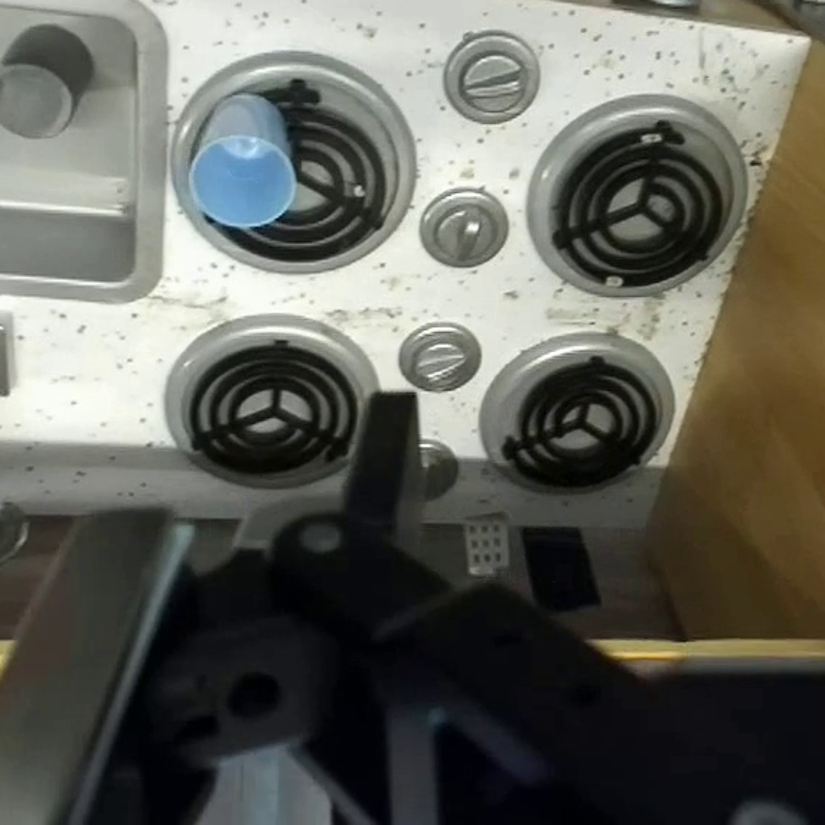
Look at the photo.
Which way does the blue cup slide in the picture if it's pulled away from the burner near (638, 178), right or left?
left
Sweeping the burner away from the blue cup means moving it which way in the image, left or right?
right
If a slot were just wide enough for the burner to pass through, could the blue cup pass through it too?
yes
